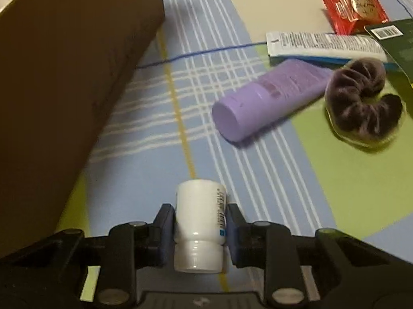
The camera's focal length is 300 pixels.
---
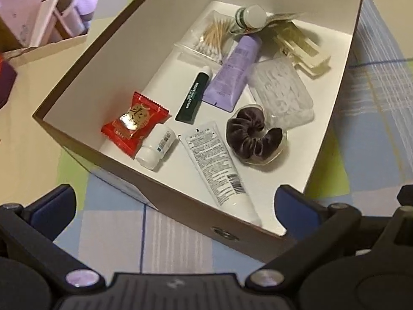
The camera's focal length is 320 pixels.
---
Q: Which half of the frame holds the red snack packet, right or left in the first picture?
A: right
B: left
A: A
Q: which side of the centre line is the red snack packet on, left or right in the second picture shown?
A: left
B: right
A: A
